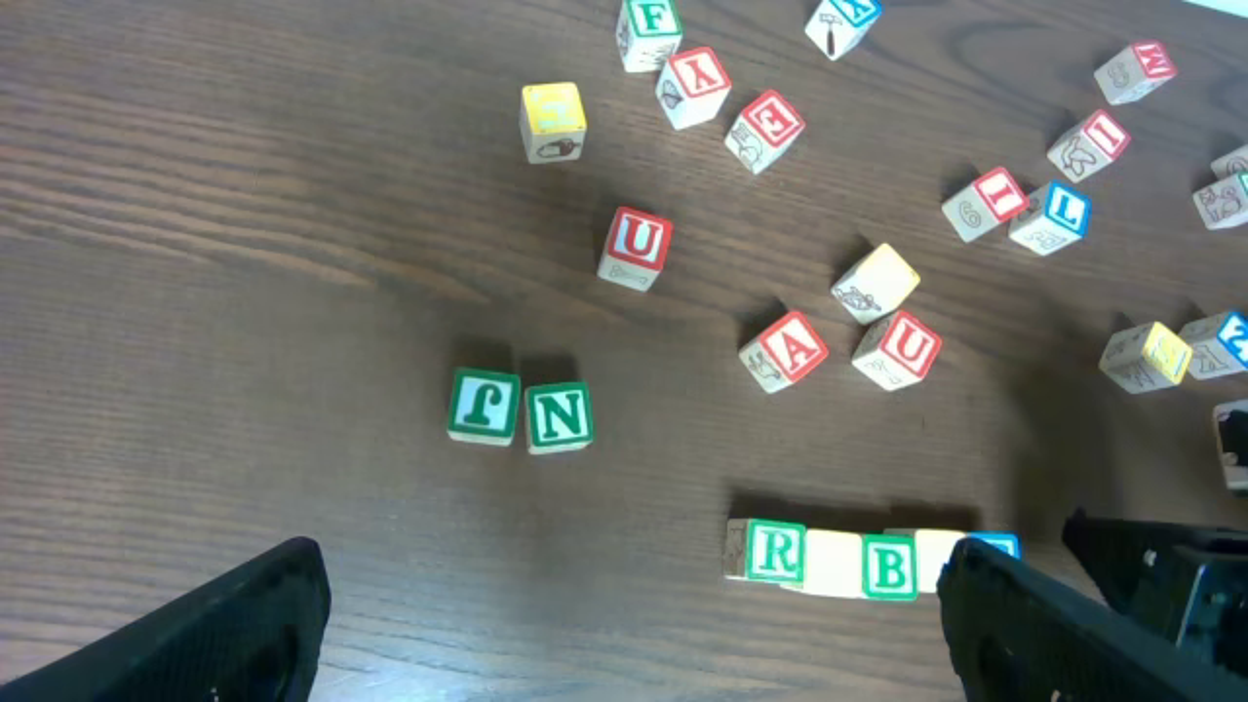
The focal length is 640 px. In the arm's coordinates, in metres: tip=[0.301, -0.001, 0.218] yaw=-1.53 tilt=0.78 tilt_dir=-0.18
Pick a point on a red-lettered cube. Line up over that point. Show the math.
Red-lettered cube: at (899, 350)
Spot straight below the gripper: (522, 554)
Error right in the picture ≈ 0.195 m
Error up in the picture ≈ 0.108 m
Picture right, in the arm's axes = (cos(yaw), sin(yaw)) = (cos(-1.53), sin(-1.53)) = (0.041, -0.999)
Picture up, in the arm's axes = (-sin(yaw), cos(yaw)) = (0.999, 0.041)
Move = error right · picture right + error up · picture up = 0.195 · (0.041, -0.999) + 0.108 · (0.999, 0.041) = (0.116, -0.190) m
Goal = tip + move = (0.301, -0.001) + (0.116, -0.190) = (0.417, -0.191) m
Length of the move = √(0.116² + (-0.190)²) = 0.223 m
Lined up before moving (within 0.02 m)? 0.223 ≥ 0.02, so no
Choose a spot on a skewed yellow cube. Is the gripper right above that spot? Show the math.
Skewed yellow cube: at (552, 114)
Spot straight below the gripper: (522, 554)
Error right in the picture ≈ 0.000 m
Error up in the picture ≈ 0.225 m
Picture right, in the arm's axes = (cos(yaw), sin(yaw)) = (cos(-1.53), sin(-1.53)) = (0.041, -0.999)
Picture up, in the arm's axes = (-sin(yaw), cos(yaw)) = (0.999, 0.041)
Move = error right · picture right + error up · picture up = 0.000 · (0.041, -0.999) + 0.225 · (0.999, 0.041) = (0.225, 0.009) m
Goal = tip + move = (0.301, -0.001) + (0.225, 0.009) = (0.526, 0.008) m
Length of the move = √(0.225² + 0.009²) = 0.225 m
Lined up (within 0.02 m)? 0.225 ≥ 0.02, so no
